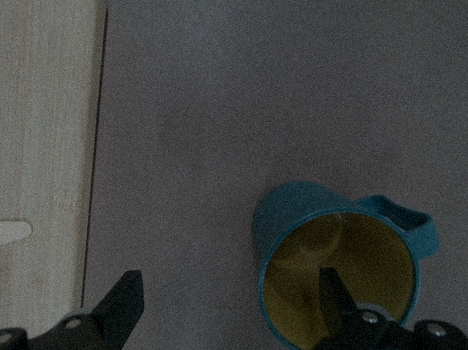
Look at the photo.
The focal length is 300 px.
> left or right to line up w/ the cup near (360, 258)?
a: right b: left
a
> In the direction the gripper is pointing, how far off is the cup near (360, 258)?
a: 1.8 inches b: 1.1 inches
a
